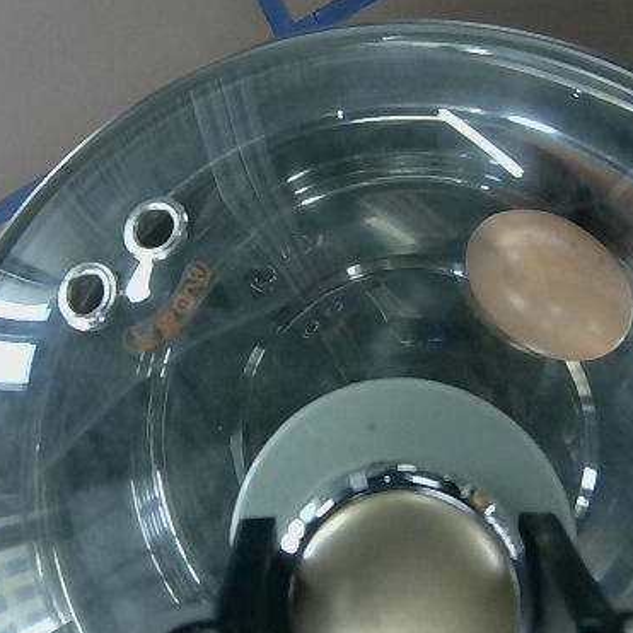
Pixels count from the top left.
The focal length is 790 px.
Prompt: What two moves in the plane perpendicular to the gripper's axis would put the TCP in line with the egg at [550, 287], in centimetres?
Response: Go 5.4cm to the right and 4.5cm up.

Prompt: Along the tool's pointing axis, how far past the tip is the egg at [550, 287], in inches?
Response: About 3.5in.

